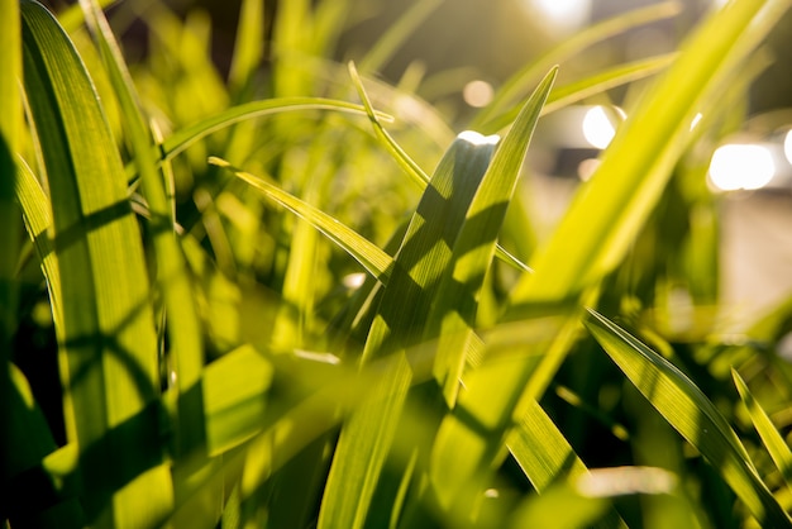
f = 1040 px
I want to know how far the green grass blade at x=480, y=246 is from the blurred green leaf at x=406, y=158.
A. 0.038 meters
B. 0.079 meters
B
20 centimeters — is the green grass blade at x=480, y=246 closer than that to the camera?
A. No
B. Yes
A
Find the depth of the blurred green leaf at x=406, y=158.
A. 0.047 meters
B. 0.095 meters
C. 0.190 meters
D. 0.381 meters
D
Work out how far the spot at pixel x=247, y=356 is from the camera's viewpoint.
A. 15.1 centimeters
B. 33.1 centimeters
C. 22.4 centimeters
B
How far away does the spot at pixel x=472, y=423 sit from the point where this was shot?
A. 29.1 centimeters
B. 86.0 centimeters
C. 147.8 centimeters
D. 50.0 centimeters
A
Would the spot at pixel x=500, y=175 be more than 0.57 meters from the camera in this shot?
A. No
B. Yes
A
